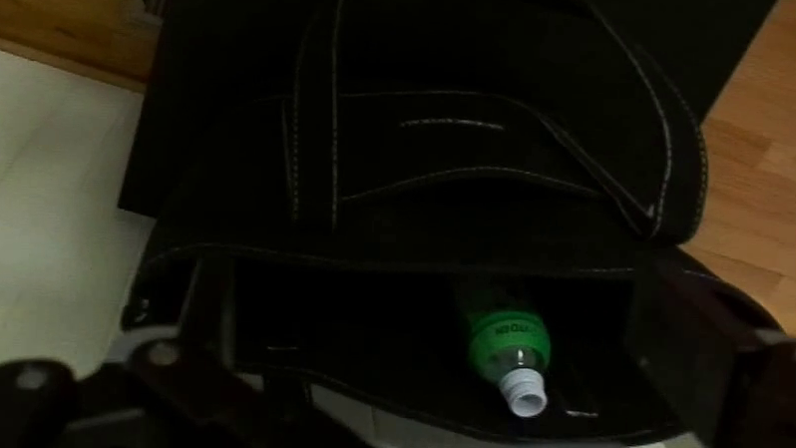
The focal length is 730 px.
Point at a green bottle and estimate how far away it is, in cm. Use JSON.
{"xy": [511, 340], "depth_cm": 56.0}
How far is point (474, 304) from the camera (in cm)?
59.8
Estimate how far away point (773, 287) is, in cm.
136.3
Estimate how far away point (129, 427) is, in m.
0.112
